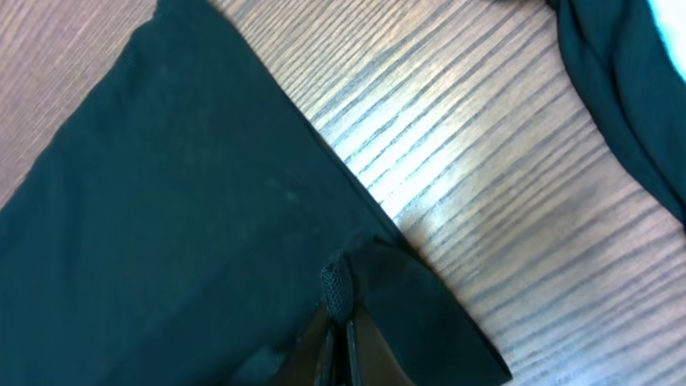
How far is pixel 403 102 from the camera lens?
0.612 feet

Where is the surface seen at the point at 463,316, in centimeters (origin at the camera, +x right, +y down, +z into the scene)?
(6.1, 6.2, 17.6)

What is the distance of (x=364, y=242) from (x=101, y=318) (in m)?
0.197

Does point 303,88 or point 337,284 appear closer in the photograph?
point 337,284

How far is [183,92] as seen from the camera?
223 mm

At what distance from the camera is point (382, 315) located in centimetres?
18.6

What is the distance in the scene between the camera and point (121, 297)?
0.774 feet

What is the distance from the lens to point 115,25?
0.240 metres

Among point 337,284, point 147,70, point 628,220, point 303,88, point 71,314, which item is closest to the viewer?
point 337,284

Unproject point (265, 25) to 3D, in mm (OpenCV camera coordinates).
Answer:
(-47, -101, 209)

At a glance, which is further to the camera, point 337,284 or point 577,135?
point 577,135

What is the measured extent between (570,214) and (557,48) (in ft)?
0.261

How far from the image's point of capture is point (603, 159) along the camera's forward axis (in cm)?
16.2

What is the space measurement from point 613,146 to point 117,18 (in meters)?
0.308

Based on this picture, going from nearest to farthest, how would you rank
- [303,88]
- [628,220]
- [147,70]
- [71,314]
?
1. [628,220]
2. [303,88]
3. [147,70]
4. [71,314]

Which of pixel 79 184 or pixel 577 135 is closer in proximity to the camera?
pixel 577 135

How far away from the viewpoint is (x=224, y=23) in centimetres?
21.5

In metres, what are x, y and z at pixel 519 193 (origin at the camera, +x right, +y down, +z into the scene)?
(0.086, 0.000, 0.171)

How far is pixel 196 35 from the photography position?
0.717 feet

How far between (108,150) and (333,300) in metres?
0.226

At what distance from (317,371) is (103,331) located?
252 mm

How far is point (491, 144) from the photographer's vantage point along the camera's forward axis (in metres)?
0.175

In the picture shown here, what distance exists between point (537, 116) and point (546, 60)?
0.090ft
